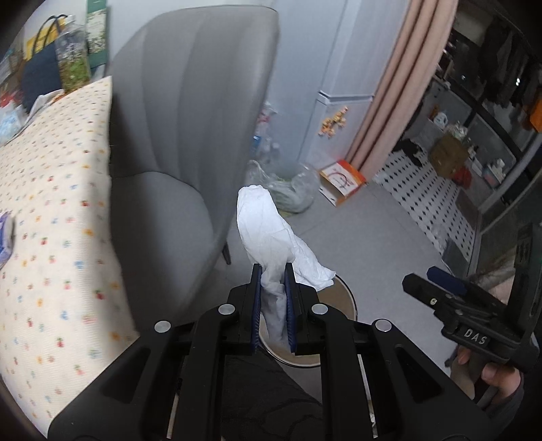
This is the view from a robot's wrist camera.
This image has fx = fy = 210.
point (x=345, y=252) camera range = 100.0 cm
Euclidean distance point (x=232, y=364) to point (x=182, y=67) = 57.4 cm
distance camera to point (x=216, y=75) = 31.2 cm
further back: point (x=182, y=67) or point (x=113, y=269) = point (x=182, y=67)
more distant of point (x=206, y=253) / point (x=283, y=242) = point (x=206, y=253)
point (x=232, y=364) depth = 25.0 cm
